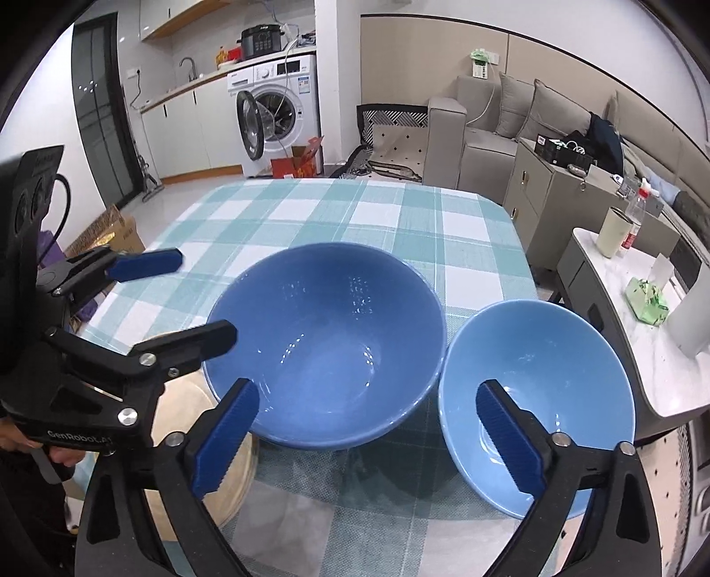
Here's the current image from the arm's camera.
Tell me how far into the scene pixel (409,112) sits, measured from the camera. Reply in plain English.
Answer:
The scene depth at pixel (409,112) is 163 cm.
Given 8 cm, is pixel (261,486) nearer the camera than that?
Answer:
no
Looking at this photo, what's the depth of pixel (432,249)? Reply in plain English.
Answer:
Looking through the camera, pixel (432,249) is about 37 cm away.
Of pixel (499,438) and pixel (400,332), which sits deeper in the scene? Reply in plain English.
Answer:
Of pixel (499,438) and pixel (400,332), the one farther from the camera is pixel (400,332).
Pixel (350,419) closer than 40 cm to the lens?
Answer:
yes
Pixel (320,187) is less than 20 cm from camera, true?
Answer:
no
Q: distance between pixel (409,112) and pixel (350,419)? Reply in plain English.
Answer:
The distance of pixel (409,112) from pixel (350,419) is about 212 cm.
